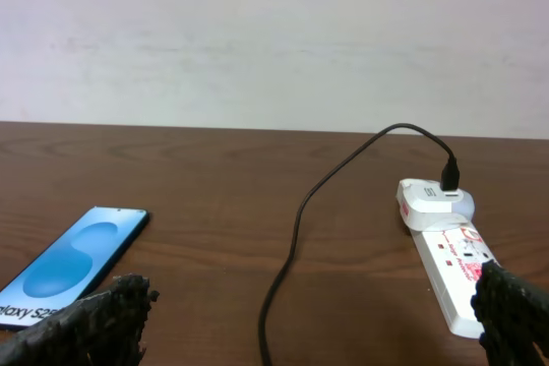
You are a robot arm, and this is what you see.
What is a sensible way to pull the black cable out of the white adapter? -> Grip the connector, not the cord
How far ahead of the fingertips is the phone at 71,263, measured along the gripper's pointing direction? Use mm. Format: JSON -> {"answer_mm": 176}
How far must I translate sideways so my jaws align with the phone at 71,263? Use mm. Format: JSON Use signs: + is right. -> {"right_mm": -219}
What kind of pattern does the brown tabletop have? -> Wood grain
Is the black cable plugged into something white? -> Yes, its end is plugged into a white adapter.
